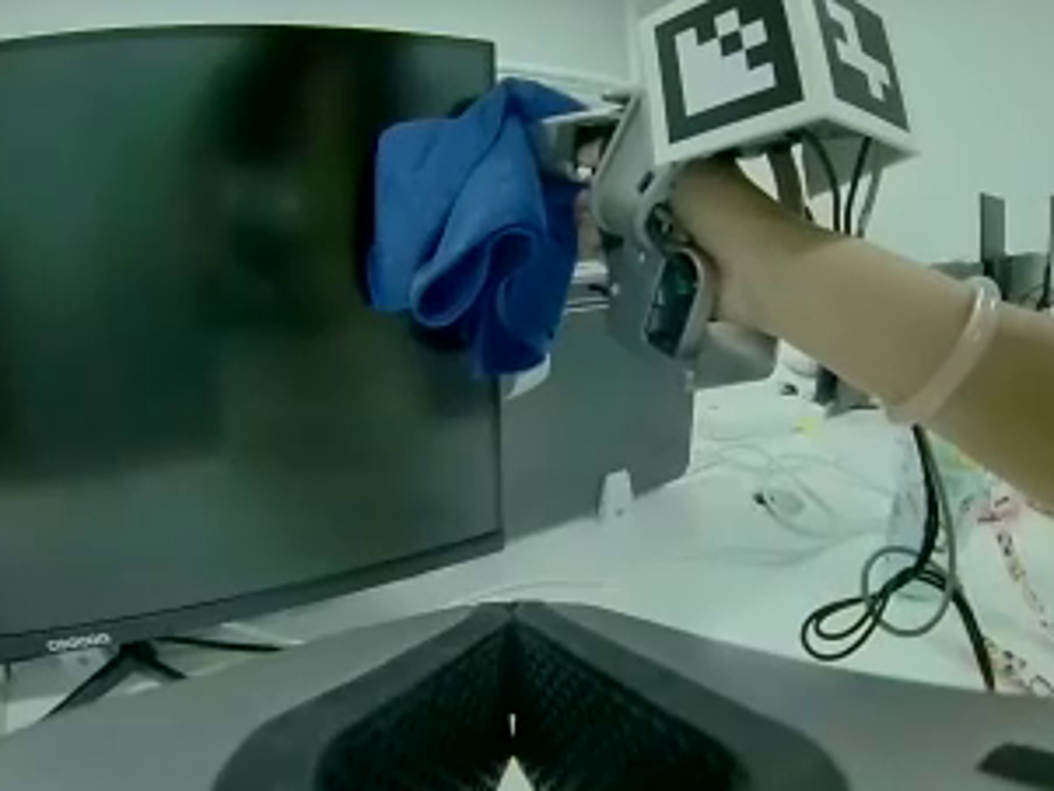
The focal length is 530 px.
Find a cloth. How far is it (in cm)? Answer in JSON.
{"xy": [477, 222], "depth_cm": 25.5}
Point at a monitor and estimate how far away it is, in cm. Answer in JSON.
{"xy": [57, 341], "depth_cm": 22.9}
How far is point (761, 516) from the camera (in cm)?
57.1
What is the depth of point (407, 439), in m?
0.337
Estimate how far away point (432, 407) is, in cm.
33.9
